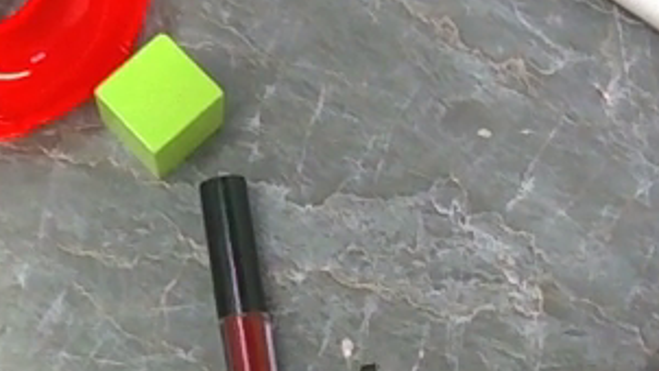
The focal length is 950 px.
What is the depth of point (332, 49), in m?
0.275
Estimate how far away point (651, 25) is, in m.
0.273
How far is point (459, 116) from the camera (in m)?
0.272
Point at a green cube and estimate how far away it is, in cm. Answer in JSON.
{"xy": [158, 99], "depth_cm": 24.7}
